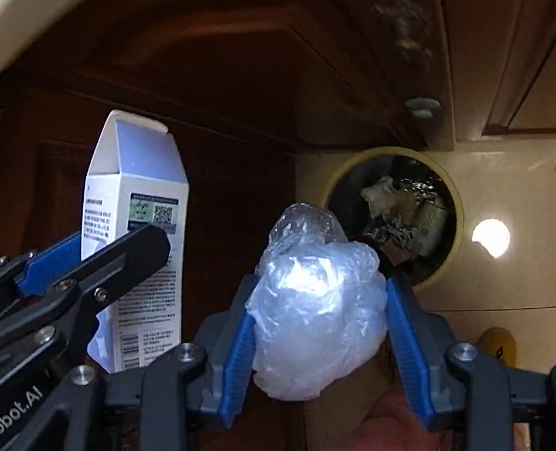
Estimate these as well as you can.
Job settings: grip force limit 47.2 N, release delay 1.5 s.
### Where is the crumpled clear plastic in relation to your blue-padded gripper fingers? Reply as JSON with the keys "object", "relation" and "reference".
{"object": "crumpled clear plastic", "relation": "between", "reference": "blue-padded gripper fingers"}

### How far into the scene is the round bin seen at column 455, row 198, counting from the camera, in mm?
490 mm

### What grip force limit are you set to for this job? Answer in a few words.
47.2 N

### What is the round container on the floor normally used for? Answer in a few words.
Holding trash

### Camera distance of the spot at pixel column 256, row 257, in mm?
699 mm

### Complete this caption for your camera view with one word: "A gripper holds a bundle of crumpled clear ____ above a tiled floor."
plastic

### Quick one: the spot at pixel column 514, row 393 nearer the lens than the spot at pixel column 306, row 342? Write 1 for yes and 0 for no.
1

